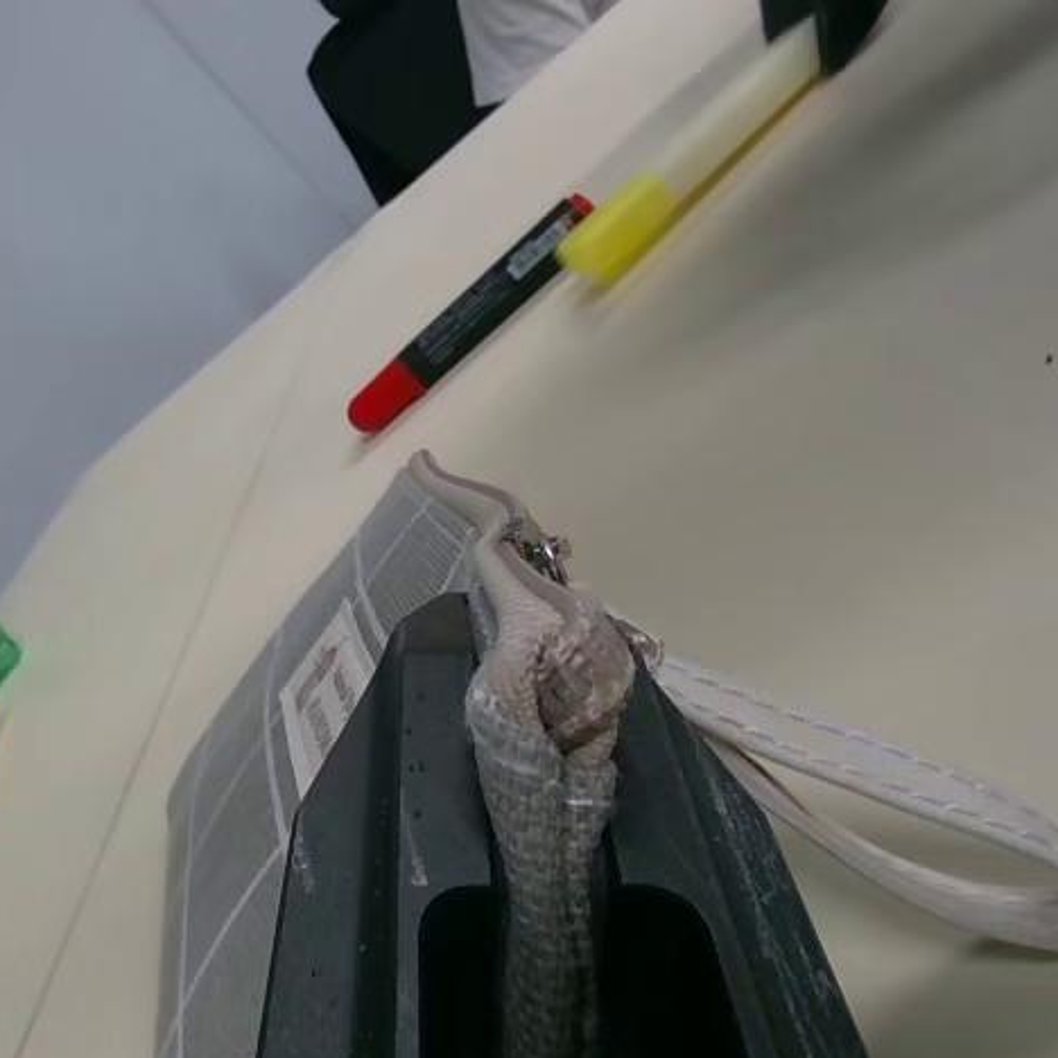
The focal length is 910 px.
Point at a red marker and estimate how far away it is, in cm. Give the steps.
Location: (530, 265)
Endpoints: (357, 426), (591, 206)
Apparent span = sqrt((591 - 357)^2 + (426 - 206)^2) = 321 px
Real span ≈ 12.6 cm
Distance from the camera = focal length * real span / apparent span = 910 * 12.6 / 321 = 35.7 cm
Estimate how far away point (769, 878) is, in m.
0.061
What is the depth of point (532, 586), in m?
0.082
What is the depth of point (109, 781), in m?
0.338
